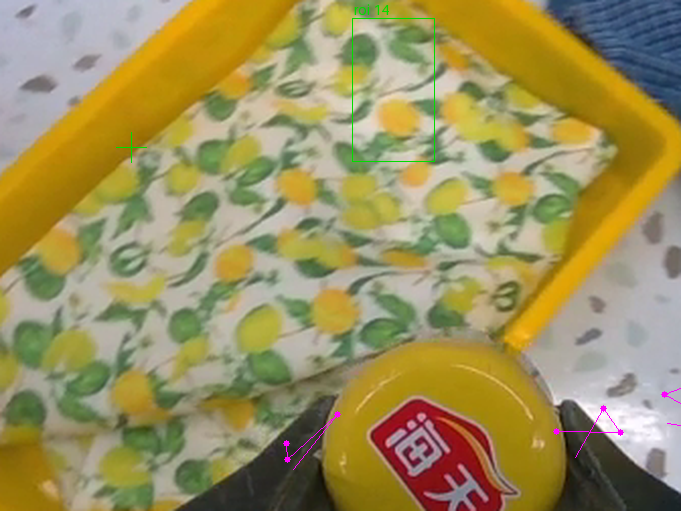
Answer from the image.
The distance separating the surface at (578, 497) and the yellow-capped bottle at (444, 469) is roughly 19mm.
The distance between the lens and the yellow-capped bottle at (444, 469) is 102mm.
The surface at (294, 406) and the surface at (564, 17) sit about 264mm from each other.
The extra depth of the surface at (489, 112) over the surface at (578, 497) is 358mm.
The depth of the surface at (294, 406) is 415mm.
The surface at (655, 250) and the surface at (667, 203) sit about 31mm from each other.
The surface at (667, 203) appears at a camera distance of 458mm.
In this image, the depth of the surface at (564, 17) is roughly 452mm.
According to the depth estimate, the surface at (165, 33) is 430mm from the camera.
